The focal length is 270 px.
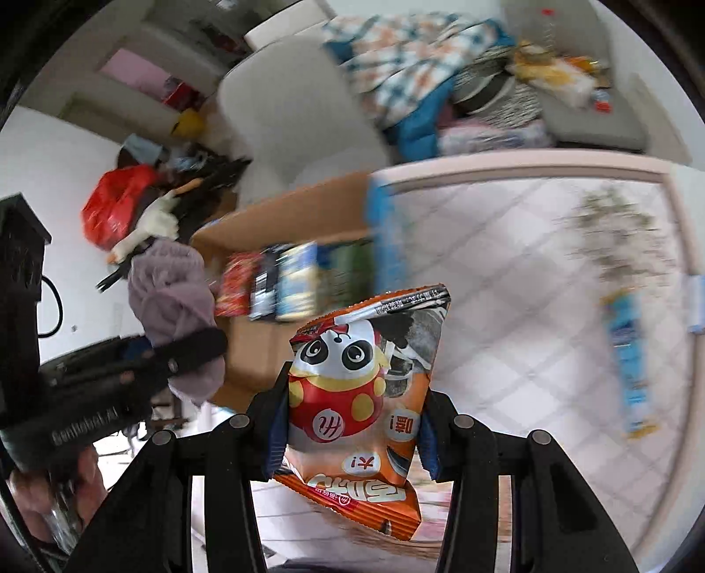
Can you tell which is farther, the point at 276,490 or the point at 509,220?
the point at 276,490

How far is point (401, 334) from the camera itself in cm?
10.0

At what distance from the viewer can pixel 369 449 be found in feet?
0.278

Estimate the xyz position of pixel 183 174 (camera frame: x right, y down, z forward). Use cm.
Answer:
(-121.3, -91.1, 156.3)

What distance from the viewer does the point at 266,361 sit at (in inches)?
15.32

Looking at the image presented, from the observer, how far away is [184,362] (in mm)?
127

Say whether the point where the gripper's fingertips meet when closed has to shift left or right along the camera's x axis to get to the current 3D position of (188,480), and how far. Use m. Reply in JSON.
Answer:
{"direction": "left", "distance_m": 0.051}

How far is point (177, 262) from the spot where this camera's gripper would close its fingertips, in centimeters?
12.5

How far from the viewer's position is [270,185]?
1.590 meters

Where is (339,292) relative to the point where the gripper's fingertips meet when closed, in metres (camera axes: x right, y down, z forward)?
(-0.012, -0.044, 0.155)

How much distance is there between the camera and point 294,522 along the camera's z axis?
32.9 centimetres

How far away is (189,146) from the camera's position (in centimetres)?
157.3

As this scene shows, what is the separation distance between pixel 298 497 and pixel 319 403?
37.0 cm

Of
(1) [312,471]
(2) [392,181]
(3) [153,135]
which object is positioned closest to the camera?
(1) [312,471]

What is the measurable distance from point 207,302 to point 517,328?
28.2 centimetres

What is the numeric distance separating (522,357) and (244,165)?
2.098m

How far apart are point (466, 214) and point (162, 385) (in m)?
0.331

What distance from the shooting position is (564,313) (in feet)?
0.728

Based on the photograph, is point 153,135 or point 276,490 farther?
point 153,135

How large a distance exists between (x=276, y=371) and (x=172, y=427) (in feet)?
6.584

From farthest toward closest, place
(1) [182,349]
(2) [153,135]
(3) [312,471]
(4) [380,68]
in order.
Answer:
1. (2) [153,135]
2. (4) [380,68]
3. (1) [182,349]
4. (3) [312,471]

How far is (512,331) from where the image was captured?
0.249 m

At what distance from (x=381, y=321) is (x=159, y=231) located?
5.492ft

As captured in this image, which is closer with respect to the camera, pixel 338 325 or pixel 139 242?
pixel 338 325

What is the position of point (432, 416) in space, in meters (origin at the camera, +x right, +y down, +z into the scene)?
(0.028, 0.039, 0.083)

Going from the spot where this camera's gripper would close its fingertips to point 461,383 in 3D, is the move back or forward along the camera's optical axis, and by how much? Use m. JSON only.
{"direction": "forward", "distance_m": 0.137}

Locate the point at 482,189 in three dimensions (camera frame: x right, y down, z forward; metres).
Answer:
(0.162, -0.134, 0.285)
